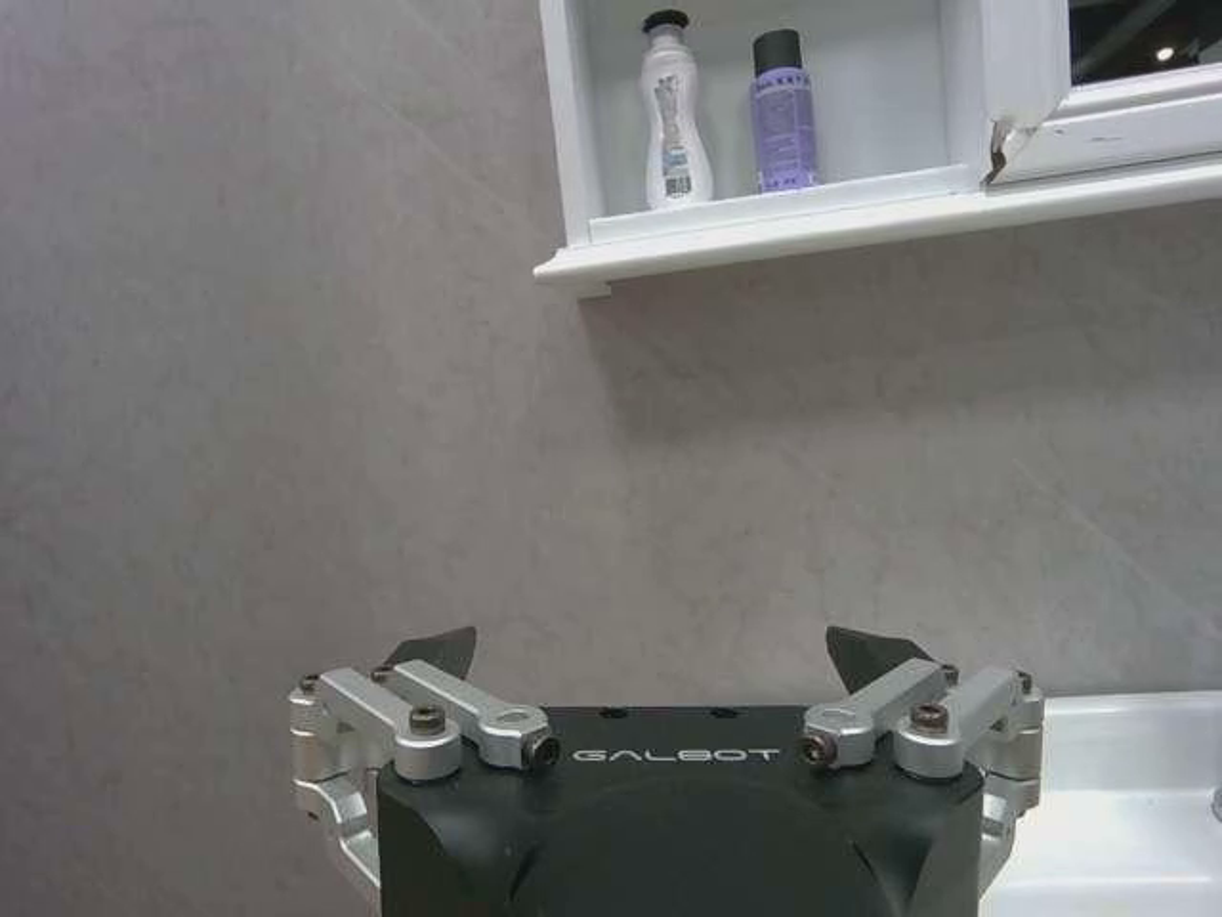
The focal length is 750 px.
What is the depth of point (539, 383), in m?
0.66
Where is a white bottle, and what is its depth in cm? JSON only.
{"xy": [676, 170], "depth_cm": 54.9}
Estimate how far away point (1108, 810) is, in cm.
56.8
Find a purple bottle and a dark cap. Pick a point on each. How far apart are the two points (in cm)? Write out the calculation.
Purple bottle: at (783, 106), depth ~ 53.7 cm
Dark cap: at (778, 48), depth ~ 53.6 cm
Gap in the image plane ~ 4.1 cm
Depth gap = 53.7 - 53.6 = 0.1 cm
Distance = sqrt(gap in the image plane**2 + depth gap**2) = sqrt(4.1**2 + 0.1**2) = 4.1 cm
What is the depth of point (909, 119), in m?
0.57
